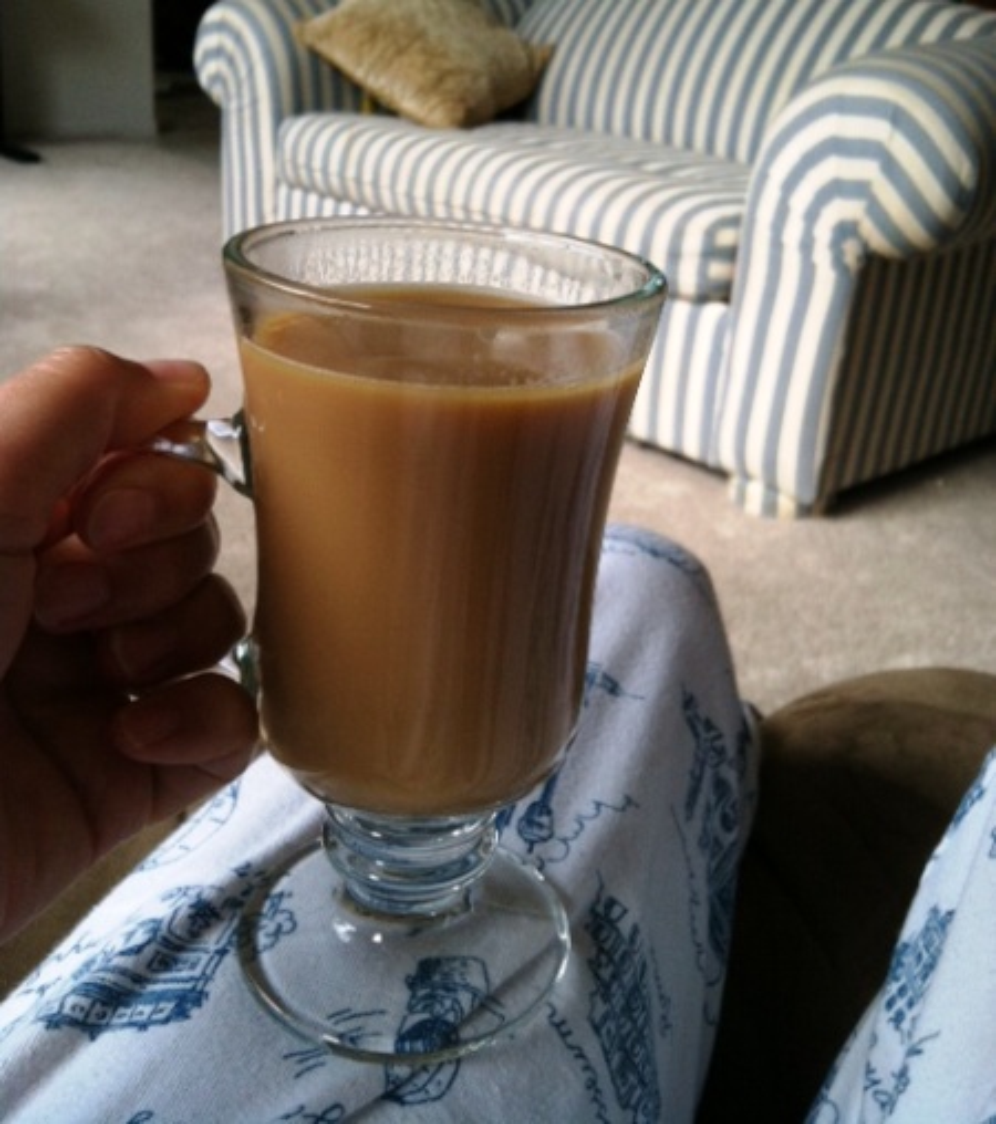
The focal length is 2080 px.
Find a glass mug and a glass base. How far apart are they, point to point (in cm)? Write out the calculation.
Glass mug: pixel (423, 596), depth ~ 38.3 cm
Glass base: pixel (403, 959), depth ~ 40.5 cm
Offset in the image plane ~ 7.1 cm
Depth offset = 40.5 - 38.3 = 2.2 cm
Total distance = sqrt(offset in the image plane**2 + depth offset**2) = sqrt(7.1**2 + 2.2**2) = 7.4 cm
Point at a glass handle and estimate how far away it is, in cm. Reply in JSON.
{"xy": [211, 448], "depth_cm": 40.2}
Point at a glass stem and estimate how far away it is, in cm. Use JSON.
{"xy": [408, 861], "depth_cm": 41.7}
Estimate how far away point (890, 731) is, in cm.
54.0
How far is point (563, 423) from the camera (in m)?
0.38
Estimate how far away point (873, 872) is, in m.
0.51
